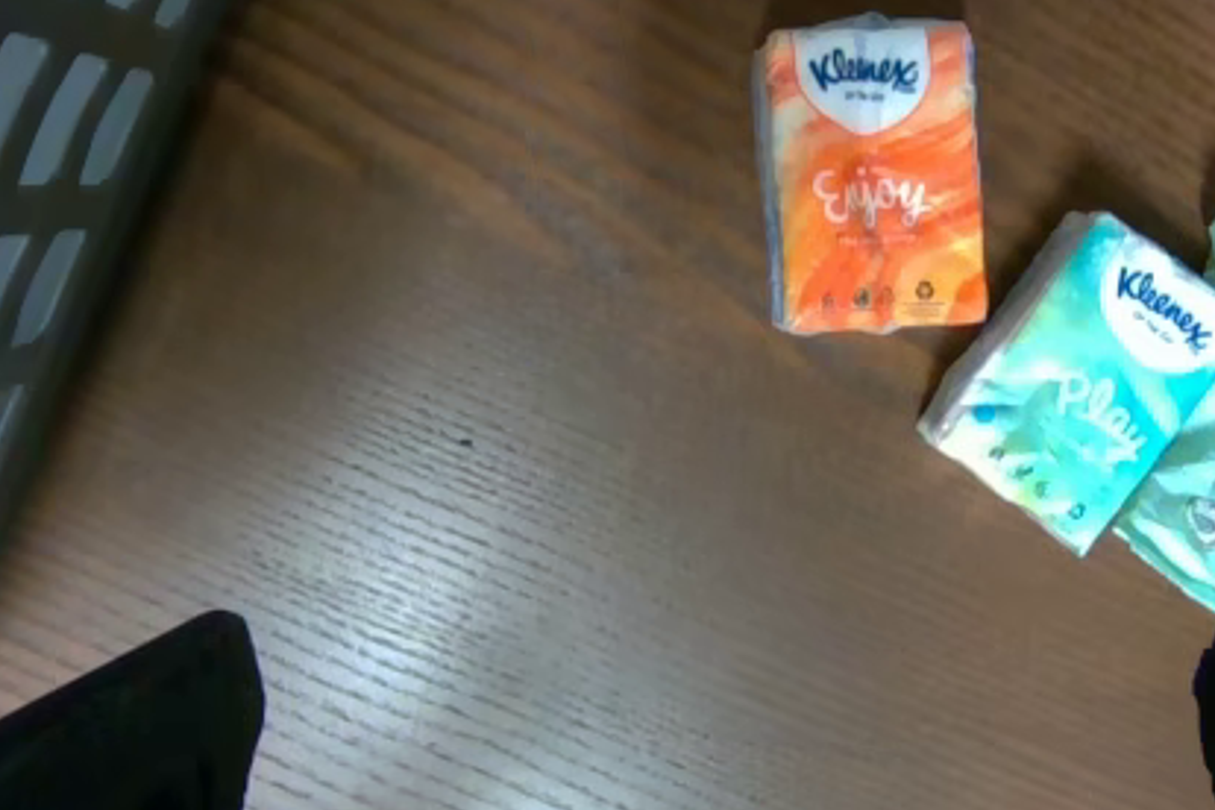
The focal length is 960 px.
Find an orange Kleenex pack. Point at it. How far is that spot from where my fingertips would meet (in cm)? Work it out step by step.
Where the fingertips would meet: pixel (710, 671), depth ≈ 9.5 cm
Orange Kleenex pack: pixel (867, 77), depth ≈ 23.0 cm
Ahead = object depth - fingertip depth = 23.0 - 9.5 = 13.5 cm
Right of the fingertips ≈ 3.6 cm
Down from the fingertips ≈ -9.6 cm
Total distance = √(ahead² + right² + down²) = √(13.5² + 3.6² + (-9.6)²) = 17.0 cm
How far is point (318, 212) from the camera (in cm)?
24.9
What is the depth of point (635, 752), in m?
0.271
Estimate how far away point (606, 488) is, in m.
0.263
